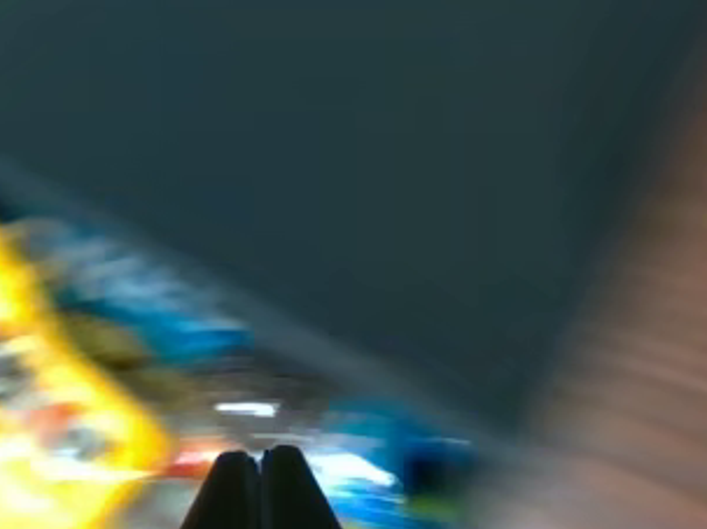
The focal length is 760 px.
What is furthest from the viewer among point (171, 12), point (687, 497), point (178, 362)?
point (687, 497)

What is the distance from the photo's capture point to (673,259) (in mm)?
218

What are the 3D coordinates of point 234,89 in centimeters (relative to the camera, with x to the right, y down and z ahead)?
(-2.8, -4.1, 17.4)

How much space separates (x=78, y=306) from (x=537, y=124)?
132 millimetres

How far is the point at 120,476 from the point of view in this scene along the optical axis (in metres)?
0.20

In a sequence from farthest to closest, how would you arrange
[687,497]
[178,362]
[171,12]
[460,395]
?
1. [687,497]
2. [178,362]
3. [171,12]
4. [460,395]

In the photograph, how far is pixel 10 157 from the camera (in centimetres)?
18.5

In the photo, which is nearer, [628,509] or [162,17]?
[162,17]

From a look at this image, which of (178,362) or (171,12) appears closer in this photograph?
(171,12)

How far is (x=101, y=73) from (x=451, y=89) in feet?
0.28

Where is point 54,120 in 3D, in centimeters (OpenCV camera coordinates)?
(-7.6, -3.7, 18.2)

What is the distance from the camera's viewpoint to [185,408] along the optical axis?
7.84 inches

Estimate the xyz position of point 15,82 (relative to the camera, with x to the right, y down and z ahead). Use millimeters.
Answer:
(-88, -47, 185)

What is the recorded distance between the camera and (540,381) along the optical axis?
15.6 centimetres

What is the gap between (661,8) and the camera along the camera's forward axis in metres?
0.17

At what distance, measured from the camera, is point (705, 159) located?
0.21 m

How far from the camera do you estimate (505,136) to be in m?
0.17

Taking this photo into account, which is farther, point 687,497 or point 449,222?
point 687,497

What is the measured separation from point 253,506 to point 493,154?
109 mm

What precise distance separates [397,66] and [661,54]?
0.187 feet

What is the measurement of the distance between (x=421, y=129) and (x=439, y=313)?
4.1 cm

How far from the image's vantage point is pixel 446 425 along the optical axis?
0.515 feet

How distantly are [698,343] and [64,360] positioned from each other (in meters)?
0.17
